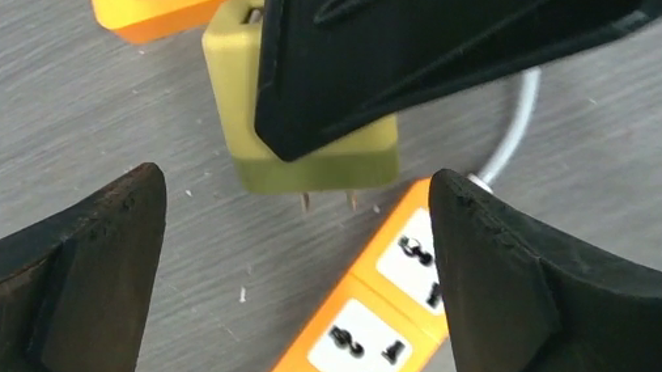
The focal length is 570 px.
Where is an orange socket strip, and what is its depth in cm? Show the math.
Location: (356, 356)
Endpoints: (327, 300), (419, 370)
Size in the image = √((419 - 327)² + (370 - 300)²) = 116 px
Actual size ≈ 4.8 cm
Depth = focal length × actual size / size in the image = 570 × 4.8 / 116 = 23.6 cm
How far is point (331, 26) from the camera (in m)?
0.106
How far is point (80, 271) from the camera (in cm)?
9.4
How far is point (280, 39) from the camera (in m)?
0.109
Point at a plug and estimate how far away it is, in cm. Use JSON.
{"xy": [352, 164], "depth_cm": 13.4}
